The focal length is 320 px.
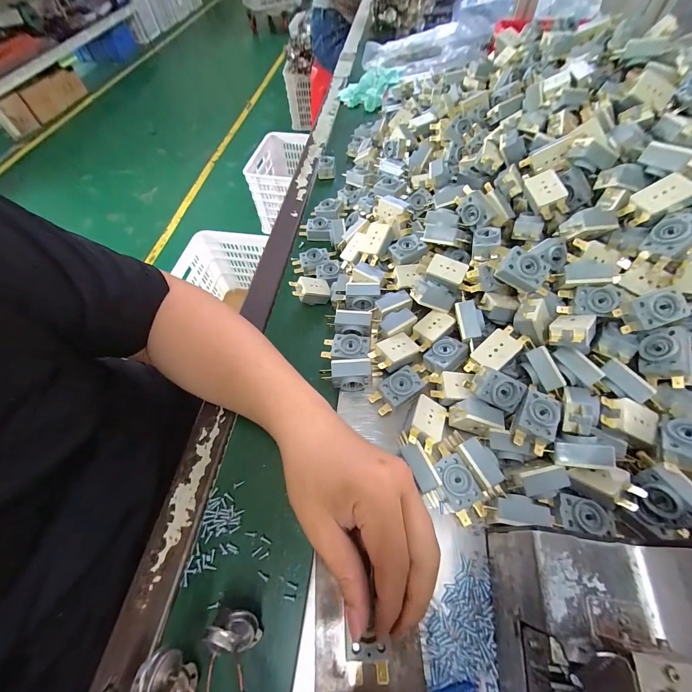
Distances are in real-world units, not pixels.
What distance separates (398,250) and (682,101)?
1.067 feet

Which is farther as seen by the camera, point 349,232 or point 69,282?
point 349,232

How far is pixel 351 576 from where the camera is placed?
0.18m

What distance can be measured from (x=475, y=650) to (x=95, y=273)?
38.5 cm

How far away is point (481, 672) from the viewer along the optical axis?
200mm

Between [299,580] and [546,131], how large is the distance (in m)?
0.52

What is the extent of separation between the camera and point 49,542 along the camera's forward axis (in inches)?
8.45

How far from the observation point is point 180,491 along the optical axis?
0.28 m

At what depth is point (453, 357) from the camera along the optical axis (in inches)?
11.57

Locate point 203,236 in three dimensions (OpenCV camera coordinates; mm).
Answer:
(-544, -417, 1203)

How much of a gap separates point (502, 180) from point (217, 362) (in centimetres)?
34.3

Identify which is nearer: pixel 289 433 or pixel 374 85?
pixel 289 433

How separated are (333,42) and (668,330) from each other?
6.334 feet

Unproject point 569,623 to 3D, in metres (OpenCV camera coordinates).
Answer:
(0.109, 0.135, 0.154)

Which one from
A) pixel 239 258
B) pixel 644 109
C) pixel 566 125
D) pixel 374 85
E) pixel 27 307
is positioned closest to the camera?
pixel 27 307

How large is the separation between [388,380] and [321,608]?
0.559 feet

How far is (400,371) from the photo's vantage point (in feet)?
0.96

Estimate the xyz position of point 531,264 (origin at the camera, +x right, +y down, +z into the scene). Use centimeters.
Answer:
(16.2, -7.2, 27.6)

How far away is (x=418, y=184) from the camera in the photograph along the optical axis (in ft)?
1.33

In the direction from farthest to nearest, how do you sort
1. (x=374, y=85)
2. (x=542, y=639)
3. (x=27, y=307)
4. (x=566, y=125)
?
(x=374, y=85)
(x=566, y=125)
(x=27, y=307)
(x=542, y=639)

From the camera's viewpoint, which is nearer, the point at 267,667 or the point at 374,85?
the point at 267,667

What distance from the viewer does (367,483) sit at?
0.18 metres

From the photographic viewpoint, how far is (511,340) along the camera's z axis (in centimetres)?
28.2
